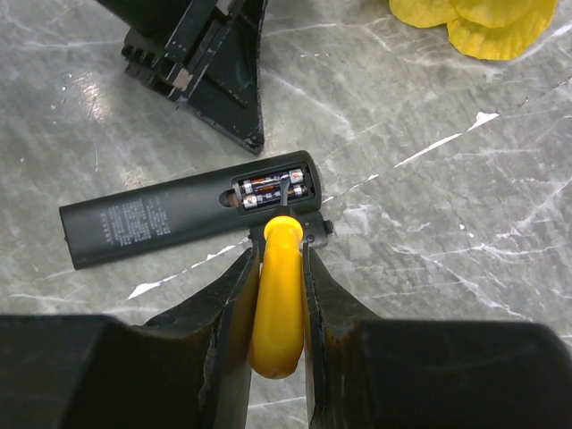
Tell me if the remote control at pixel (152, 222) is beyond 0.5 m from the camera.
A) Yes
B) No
B

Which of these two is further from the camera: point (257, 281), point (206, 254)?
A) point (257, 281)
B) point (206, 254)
B

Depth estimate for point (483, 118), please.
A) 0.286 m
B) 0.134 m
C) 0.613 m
A

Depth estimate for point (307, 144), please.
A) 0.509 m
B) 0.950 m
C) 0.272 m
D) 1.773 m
C

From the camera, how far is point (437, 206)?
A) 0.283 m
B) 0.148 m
A

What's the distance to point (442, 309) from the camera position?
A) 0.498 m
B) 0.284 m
B

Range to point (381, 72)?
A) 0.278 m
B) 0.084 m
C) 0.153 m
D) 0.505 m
A

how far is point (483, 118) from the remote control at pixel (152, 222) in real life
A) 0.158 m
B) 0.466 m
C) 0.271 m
C

